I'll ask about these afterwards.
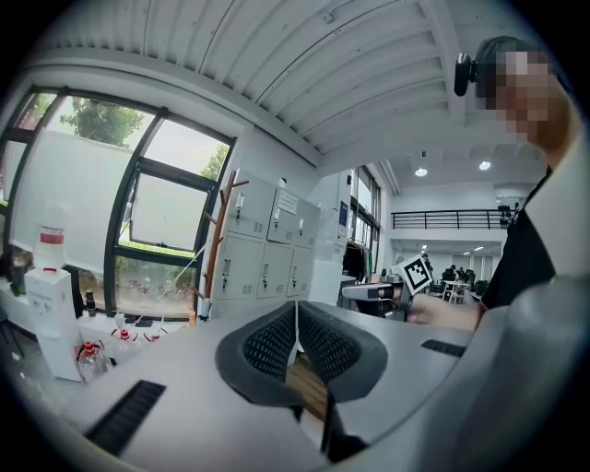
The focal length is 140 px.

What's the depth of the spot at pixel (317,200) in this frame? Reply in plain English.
Estimated at 2.21 m.

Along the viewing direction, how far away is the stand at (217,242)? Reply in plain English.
Roughly 0.66 m from the viewpoint.

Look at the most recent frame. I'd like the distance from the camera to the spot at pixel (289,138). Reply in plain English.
That's 1.65 m.

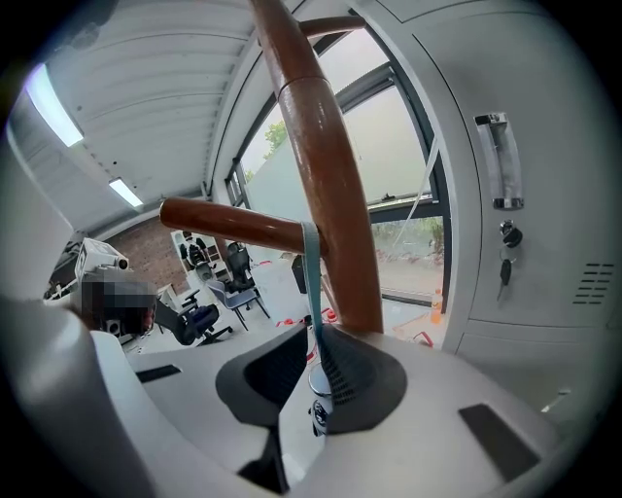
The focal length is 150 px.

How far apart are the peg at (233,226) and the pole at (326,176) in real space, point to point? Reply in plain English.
0.06 m or so.

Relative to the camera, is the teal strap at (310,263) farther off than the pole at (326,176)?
yes

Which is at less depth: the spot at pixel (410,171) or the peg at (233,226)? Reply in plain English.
The peg at (233,226), it seems.

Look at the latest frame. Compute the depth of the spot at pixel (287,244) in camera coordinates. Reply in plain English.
I'd say 0.09 m.

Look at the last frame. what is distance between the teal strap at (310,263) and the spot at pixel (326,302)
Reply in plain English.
I'd say 1.39 m.

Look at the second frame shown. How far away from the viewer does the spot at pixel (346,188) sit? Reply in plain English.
Approximately 0.07 m.

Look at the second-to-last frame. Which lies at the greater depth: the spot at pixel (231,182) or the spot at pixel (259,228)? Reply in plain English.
I'd go with the spot at pixel (259,228).

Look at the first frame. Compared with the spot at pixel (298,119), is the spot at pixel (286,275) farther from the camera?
no

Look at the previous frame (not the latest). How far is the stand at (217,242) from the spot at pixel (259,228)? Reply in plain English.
My estimate is 0.39 m.

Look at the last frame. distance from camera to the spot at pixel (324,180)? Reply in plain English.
The depth is 0.07 m.

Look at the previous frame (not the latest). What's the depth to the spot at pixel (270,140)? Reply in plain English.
It's roughly 1.59 m from the lens.

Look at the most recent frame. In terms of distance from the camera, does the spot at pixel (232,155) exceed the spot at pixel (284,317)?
yes

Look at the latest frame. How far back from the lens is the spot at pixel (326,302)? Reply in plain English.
That's 1.39 m.

